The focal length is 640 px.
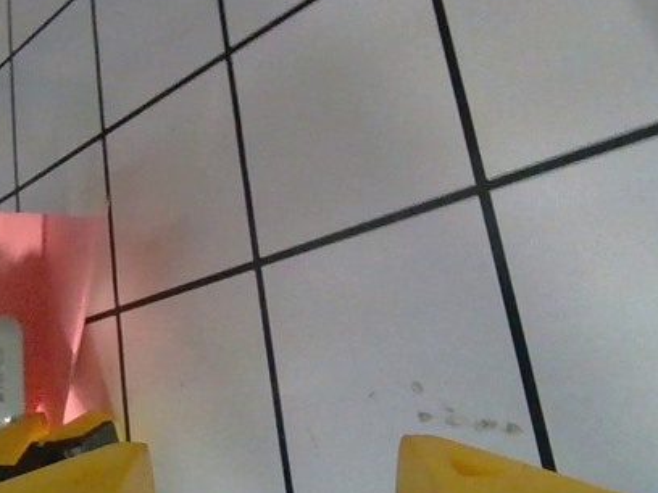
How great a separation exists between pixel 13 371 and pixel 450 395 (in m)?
0.162

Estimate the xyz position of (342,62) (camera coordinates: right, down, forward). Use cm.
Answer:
(0.5, -7.2, 25.0)

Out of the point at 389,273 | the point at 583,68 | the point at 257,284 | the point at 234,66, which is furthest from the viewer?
the point at 234,66

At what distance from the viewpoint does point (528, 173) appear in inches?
8.03

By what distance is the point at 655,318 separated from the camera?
0.180 metres

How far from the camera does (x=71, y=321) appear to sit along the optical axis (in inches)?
13.46

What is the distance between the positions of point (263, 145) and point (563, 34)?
12.3 centimetres

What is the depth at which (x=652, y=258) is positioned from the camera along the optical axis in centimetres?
18.2

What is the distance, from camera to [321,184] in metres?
0.250

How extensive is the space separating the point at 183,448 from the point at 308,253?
0.111 m

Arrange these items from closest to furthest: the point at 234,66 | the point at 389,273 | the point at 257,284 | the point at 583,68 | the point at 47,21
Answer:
the point at 583,68 < the point at 389,273 < the point at 257,284 < the point at 234,66 < the point at 47,21

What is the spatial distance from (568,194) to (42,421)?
0.865ft

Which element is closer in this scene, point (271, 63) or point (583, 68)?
point (583, 68)

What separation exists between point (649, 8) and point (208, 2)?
19.2cm

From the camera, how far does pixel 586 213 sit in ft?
0.632

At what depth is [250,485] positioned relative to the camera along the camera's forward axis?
25.7cm

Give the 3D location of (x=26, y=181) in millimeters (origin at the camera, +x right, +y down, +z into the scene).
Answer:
(-195, -42, 392)

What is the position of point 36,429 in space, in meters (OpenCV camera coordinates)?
(-0.142, 0.089, 0.295)

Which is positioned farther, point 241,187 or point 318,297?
point 241,187

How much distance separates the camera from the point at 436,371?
21.5 centimetres

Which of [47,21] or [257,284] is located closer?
[257,284]

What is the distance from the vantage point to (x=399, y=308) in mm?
225

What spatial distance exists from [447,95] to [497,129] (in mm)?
23
